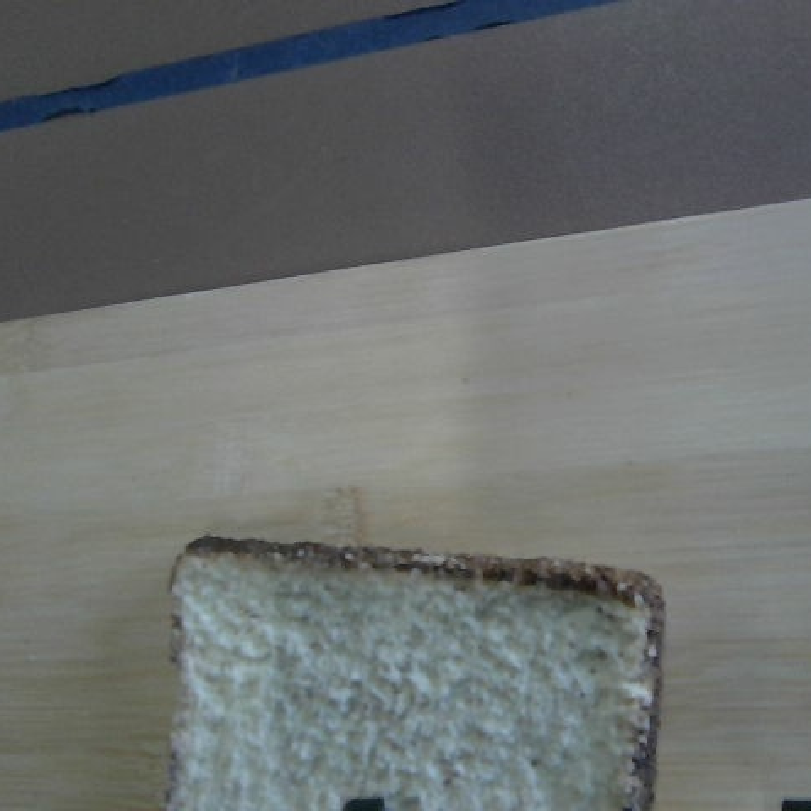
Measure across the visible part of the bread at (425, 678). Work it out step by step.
Real span ≈ 10.6 cm
Endpoints: (181, 673), (659, 684)
Span in pixels = √((659 - 181)² + (684 - 673)²) = 478 px
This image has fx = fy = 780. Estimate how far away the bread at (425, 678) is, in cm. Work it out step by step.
Distance from the camera = focal length × real span / span in pixels = 780 × 10.6 / 478 = 17.3 cm
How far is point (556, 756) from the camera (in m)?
0.161
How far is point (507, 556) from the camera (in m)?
0.176
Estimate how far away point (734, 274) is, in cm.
17.5
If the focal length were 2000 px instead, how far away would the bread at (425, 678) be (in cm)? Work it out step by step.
Distance from the camera = focal length × real span / span in pixels = 2000 × 10.6 / 478 = 44.4 cm
